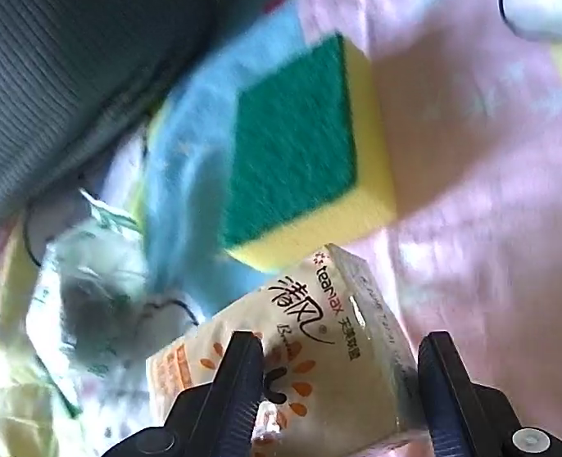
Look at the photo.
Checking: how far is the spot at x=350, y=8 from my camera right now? I'd say 25.4 cm.
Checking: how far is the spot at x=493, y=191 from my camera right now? I'd say 15.5 cm.
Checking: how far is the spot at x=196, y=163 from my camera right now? I'd say 28.8 cm.
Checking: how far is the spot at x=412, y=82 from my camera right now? I'd say 20.1 cm.
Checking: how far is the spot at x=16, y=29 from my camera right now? I'd say 29.1 cm.
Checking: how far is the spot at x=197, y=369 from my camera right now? I'd say 13.1 cm.
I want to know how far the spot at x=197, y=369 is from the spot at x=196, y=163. I get 17.6 cm.
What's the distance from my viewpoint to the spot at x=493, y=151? That's 16.1 cm.
